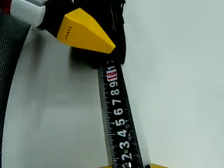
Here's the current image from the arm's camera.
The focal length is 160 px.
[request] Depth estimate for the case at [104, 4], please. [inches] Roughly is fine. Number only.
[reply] 6
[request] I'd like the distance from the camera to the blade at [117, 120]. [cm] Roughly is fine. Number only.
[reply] 12
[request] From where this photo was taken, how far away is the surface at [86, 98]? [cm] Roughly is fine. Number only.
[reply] 17
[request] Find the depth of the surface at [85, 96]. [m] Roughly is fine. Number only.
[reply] 0.17
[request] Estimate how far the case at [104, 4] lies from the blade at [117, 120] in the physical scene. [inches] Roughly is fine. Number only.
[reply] 4
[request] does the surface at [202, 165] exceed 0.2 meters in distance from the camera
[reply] no
